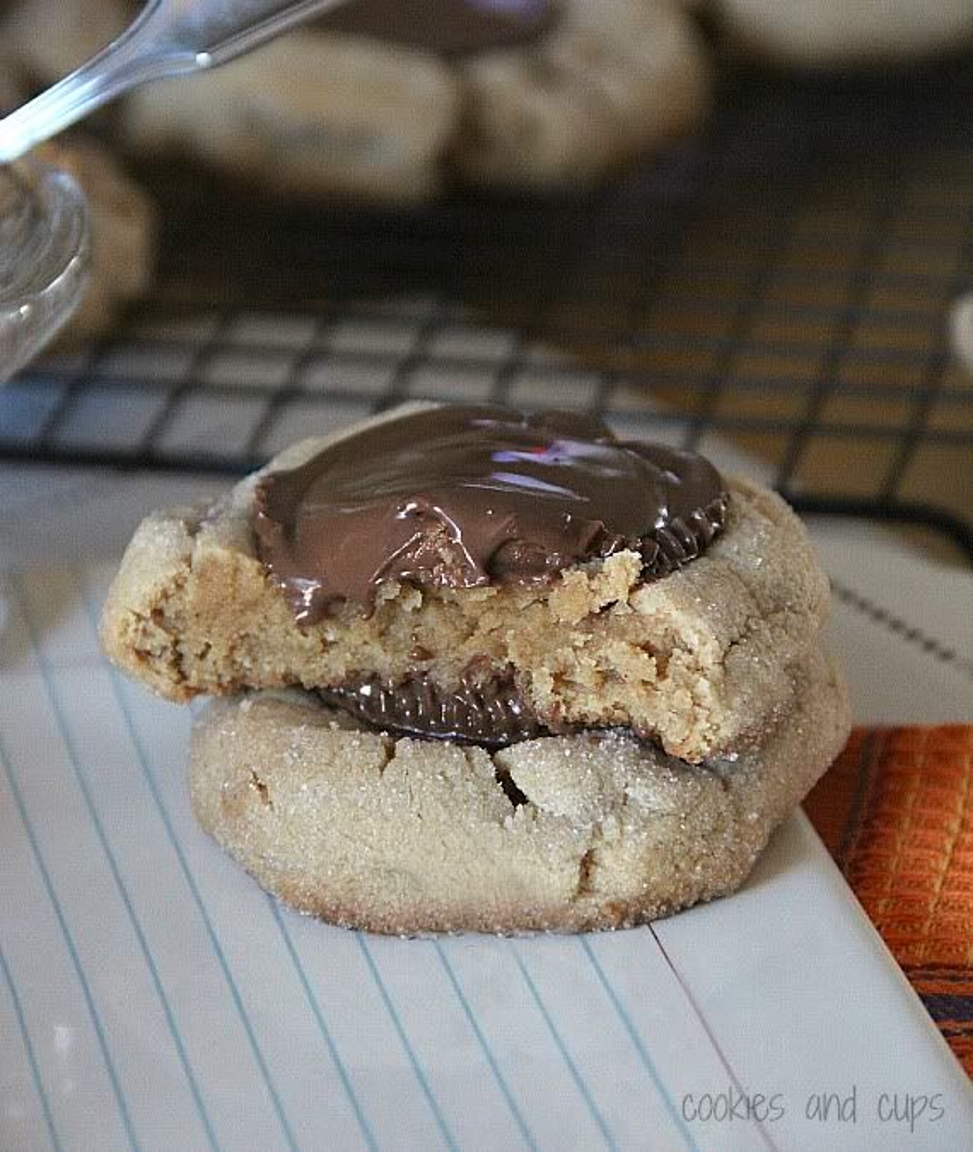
**What's the depth to the melted chocolate topping near (478, 506), in mm?**
243 mm.

**What depth does the camera see the point at (442, 606) at, in mm?**
249 mm.

**Am I right that the bottom cookie near (492, 818) is closer to the camera than the point at (885, 642), or not?**
Yes.

